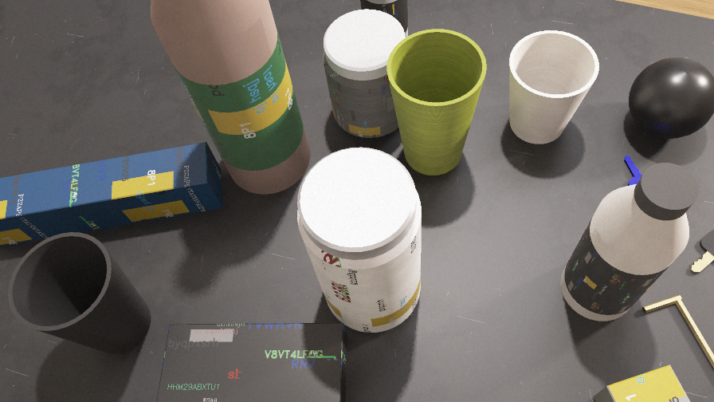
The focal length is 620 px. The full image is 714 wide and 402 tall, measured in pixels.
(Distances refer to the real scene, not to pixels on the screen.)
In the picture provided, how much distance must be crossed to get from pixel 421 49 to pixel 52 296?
1.088 feet

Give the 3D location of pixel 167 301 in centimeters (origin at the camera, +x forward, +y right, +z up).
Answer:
(50.4, -15.4, -8.2)

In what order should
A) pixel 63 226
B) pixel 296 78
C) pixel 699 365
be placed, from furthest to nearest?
1. pixel 296 78
2. pixel 63 226
3. pixel 699 365

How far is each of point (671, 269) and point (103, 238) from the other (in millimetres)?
468

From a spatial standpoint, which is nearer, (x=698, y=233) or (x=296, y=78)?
(x=698, y=233)

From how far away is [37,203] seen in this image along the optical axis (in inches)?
19.92

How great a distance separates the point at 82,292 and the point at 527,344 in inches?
13.48

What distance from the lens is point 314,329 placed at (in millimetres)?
449

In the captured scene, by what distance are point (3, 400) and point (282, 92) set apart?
320mm

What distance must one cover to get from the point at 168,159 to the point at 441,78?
236 millimetres

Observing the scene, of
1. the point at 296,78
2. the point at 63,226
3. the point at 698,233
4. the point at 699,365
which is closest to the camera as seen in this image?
the point at 699,365

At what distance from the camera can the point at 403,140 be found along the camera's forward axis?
51.2cm

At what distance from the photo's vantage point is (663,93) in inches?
19.24

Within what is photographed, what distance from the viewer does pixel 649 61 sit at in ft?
1.892

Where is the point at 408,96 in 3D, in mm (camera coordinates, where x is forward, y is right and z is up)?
(439, 37, 74)

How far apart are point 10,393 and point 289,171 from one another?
0.277m

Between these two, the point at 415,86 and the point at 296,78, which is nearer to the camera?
the point at 415,86

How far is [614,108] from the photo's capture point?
1.822 ft

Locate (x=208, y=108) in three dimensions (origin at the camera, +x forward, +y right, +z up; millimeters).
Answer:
(440, -106, 66)

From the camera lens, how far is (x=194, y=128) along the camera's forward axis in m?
0.585

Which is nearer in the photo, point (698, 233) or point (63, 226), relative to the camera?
point (698, 233)

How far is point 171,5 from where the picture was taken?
1.207 feet

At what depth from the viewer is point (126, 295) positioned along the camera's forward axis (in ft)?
1.443
